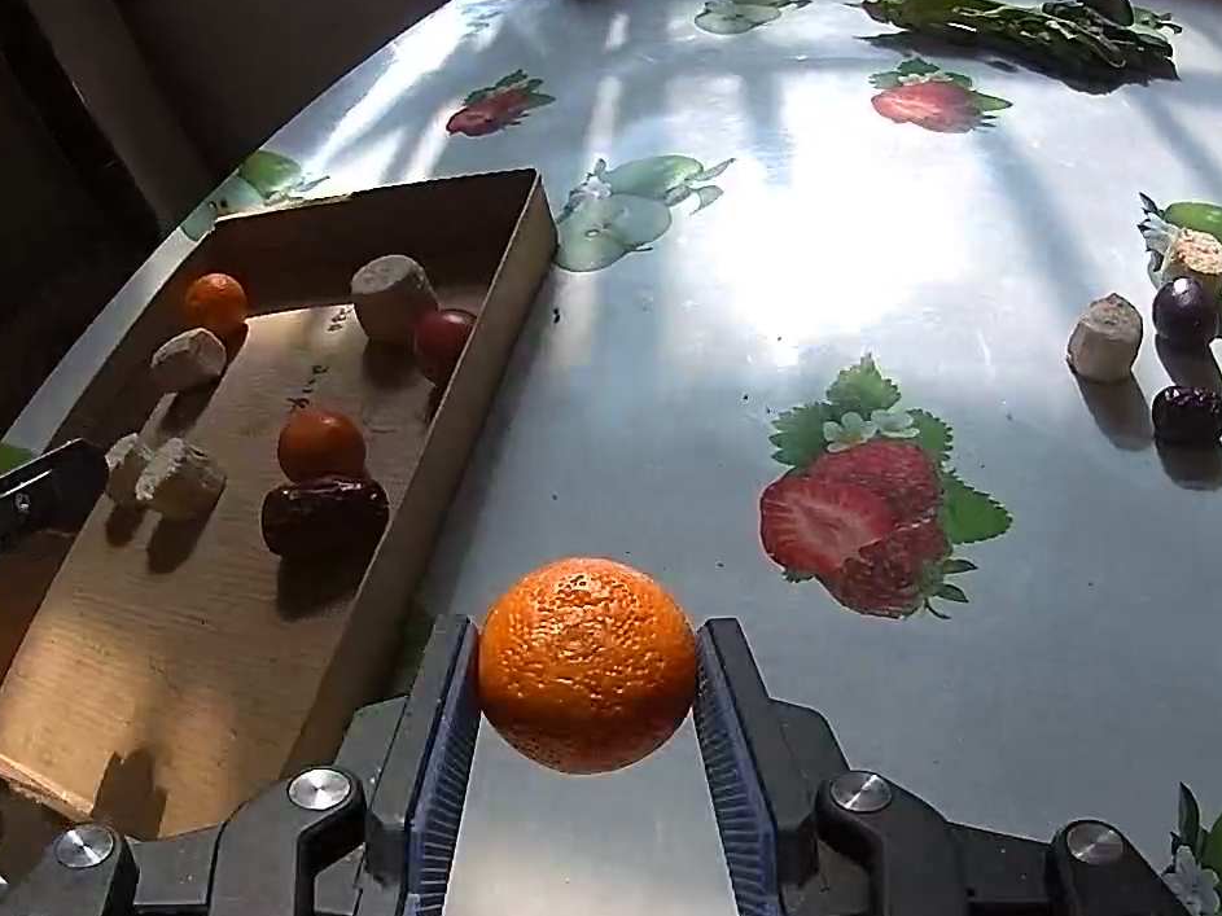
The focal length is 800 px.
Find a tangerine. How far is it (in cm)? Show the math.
Pixel: (587, 661)
Endpoints: (478, 665), (695, 665)
Apparent size = 695 - 478 = 217 px
Actual size ≈ 3.1 cm
Depth = focal length * actual size / apparent size = 800 * 3.1 / 217 = 11.4 cm
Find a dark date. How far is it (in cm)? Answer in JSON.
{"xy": [320, 516], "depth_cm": 24.8}
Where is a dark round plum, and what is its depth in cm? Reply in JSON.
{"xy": [1191, 416], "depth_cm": 18.9}
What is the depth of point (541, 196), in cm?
32.1
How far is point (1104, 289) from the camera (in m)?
0.244
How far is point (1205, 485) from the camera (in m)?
0.185
